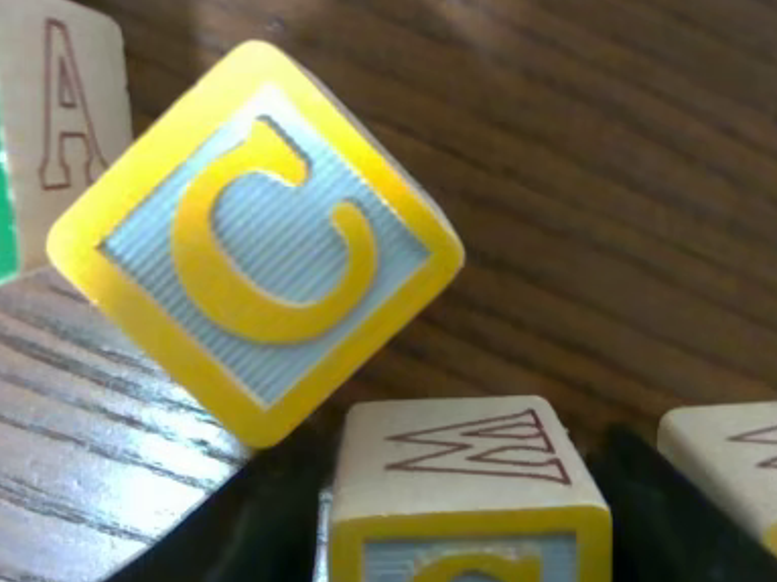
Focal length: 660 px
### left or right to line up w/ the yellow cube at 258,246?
Left.

